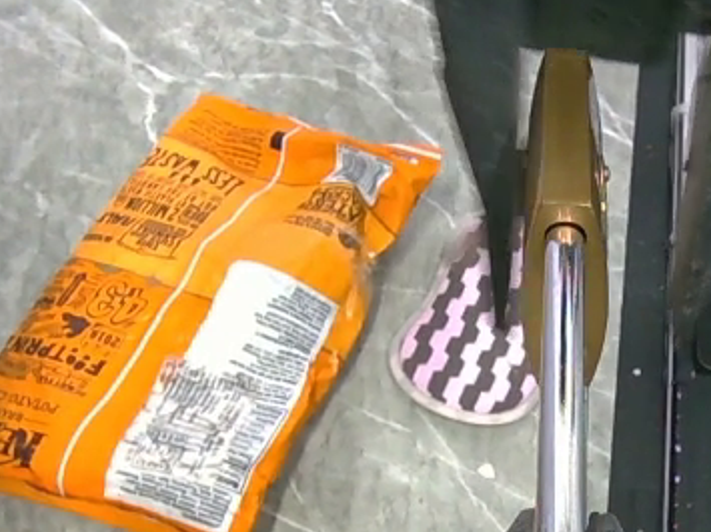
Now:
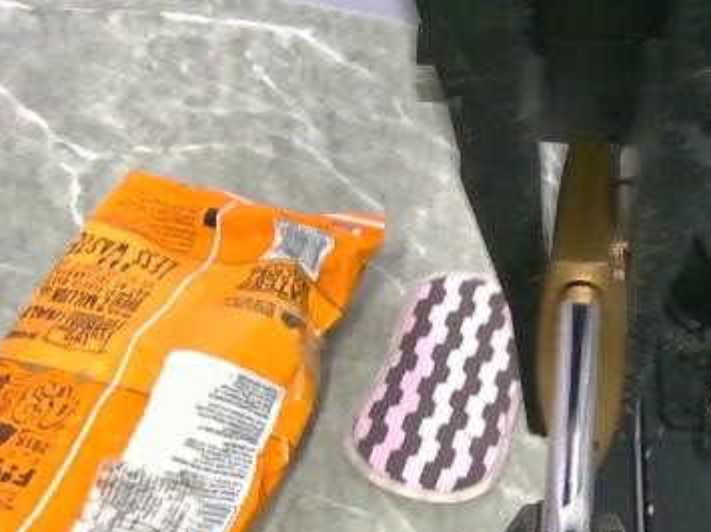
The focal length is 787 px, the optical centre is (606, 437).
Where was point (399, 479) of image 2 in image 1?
[440, 398]
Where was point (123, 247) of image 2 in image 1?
[194, 162]
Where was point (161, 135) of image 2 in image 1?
[232, 62]
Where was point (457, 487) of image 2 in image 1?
[494, 410]
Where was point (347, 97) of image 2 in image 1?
[410, 37]
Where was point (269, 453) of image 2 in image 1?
[320, 363]
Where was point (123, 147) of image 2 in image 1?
[196, 71]
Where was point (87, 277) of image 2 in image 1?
[159, 188]
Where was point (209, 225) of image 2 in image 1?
[274, 147]
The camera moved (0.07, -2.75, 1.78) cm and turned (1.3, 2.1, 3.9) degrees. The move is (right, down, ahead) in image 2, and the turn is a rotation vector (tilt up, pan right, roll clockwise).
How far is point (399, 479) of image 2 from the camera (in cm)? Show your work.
Same point in image 1: (440, 398)
Lens distortion: small
Corrected for the turn = (440, 398) rotated by (-1.3, -2.1, -3.9) degrees = (408, 428)
Shift in y = 428 - 479 = -51 px
Pixels from centre = 428 - 437 = -9 px
Depth = (focal length * move down - pixels from centre * move ahead) / shift = (787 * (-2.75) - (-9) * 1.78) / (-51) = (-2164.25 - (-16.02)) / (-51) = -2148.23 / (-51) = 42.1 cm
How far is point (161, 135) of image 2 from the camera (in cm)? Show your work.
Same point in image 1: (232, 62)
Lens distortion: small
Corrected for the turn = (232, 62) rotated by (-1.3, -2.1, -3.9) degrees = (176, 104)
Shift in y = 104 - 135 = -31 px
Pixels from centre = 104 - 437 = -333 px
Depth = (focal length * move down - pixels from centre * move ahead) / shift = (787 * (-2.75) - (-333) * 1.78) / (-31) = (-2164.25 - (-592.74)) / (-31) = -1571.51 / (-31) = 50.7 cm
